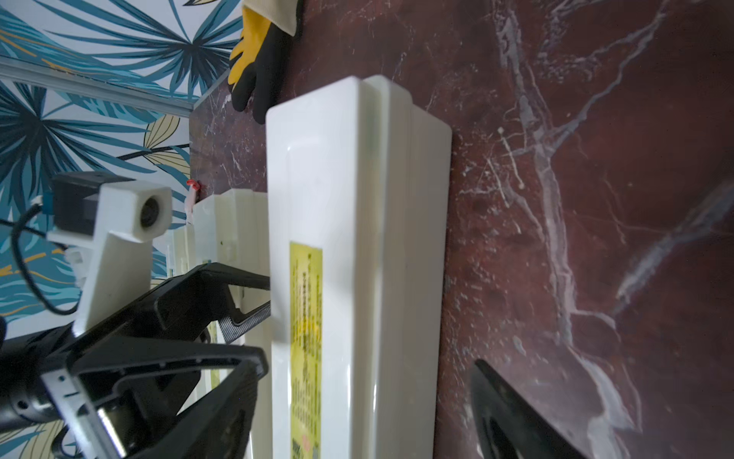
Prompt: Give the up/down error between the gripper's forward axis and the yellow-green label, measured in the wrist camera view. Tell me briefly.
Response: 0.6 cm up in the wrist view.

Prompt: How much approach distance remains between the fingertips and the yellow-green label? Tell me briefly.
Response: 4.8 cm ahead.

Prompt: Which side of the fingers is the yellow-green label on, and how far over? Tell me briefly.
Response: My estimate is 2.9 cm to the left.

